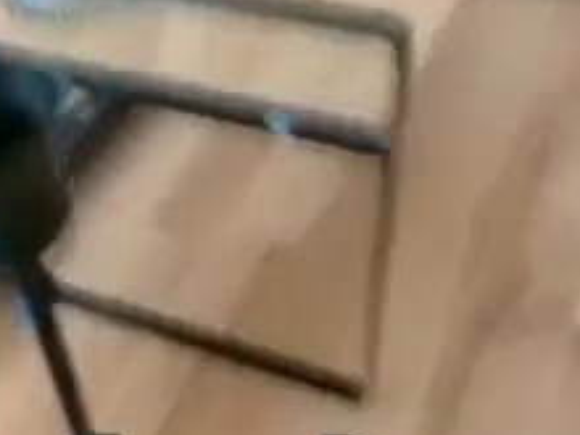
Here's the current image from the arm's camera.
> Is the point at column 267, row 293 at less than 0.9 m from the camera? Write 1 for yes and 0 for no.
1
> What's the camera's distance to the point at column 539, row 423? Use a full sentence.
In this image, the depth of the point at column 539, row 423 is roughly 385 mm.
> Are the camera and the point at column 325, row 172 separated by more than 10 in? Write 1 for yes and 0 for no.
1
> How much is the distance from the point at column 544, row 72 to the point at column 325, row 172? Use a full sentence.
The estimated distance from the point at column 325, row 172 to the point at column 544, row 72 is 169 mm.
